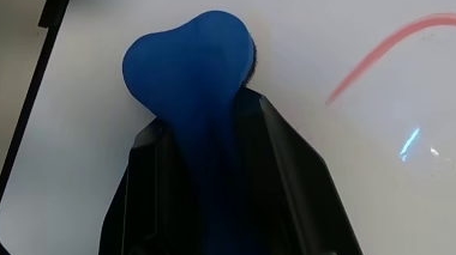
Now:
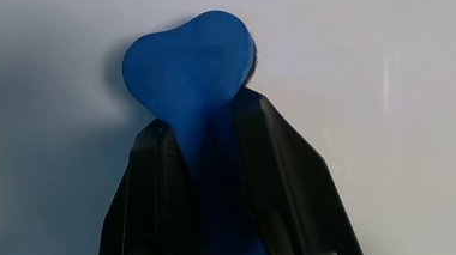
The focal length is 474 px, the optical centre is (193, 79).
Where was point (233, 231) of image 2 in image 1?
moved
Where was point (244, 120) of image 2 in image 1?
on the gripper
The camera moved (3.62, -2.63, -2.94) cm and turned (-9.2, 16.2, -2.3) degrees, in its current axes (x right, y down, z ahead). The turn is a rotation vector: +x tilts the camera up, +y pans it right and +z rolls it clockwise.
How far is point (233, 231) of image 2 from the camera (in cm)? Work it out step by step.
Match in image 1: it moved, so can't triangulate
Estimated depth: about 11.6 cm
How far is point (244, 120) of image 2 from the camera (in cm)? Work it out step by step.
Match in image 1: it moves with the camera, so can't triangulate
Estimated depth: about 10.6 cm
